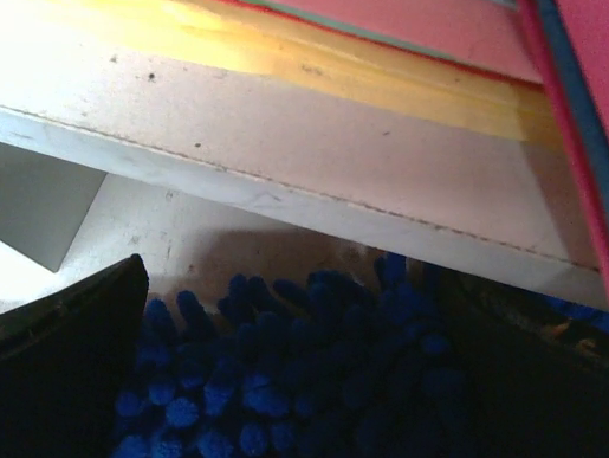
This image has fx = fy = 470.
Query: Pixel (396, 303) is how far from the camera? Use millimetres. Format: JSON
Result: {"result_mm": 145}
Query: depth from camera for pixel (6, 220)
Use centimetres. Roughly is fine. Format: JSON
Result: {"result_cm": 14}
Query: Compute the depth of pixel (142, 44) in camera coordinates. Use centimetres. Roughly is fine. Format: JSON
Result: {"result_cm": 8}
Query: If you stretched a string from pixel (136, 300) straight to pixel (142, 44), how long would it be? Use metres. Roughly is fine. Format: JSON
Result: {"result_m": 0.08}
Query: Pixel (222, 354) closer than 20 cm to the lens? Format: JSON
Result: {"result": true}
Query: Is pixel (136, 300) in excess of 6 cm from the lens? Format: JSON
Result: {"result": true}
